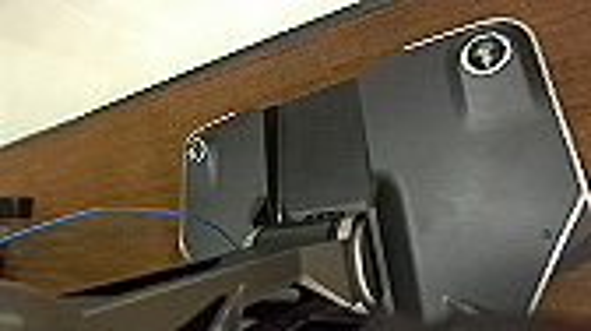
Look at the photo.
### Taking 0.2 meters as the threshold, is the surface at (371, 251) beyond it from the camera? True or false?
True

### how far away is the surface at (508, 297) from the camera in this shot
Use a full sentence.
The surface at (508, 297) has a depth from the camera of 0.367 meters.

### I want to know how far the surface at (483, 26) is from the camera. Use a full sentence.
The range from the camera to the surface at (483, 26) is 0.416 meters.

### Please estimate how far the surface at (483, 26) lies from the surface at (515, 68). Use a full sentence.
The segment joining the surface at (483, 26) and the surface at (515, 68) has a length of 0.071 meters.

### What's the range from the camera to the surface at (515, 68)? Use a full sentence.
The distance between the lens and the surface at (515, 68) is 0.395 meters.

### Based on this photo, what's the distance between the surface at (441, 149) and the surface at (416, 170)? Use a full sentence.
The surface at (416, 170) lies at a distance from the surface at (441, 149) of about 0.042 meters.

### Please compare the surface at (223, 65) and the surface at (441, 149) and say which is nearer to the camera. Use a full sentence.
Between the surface at (223, 65) and the surface at (441, 149), the one closer to the camera is the surface at (441, 149).

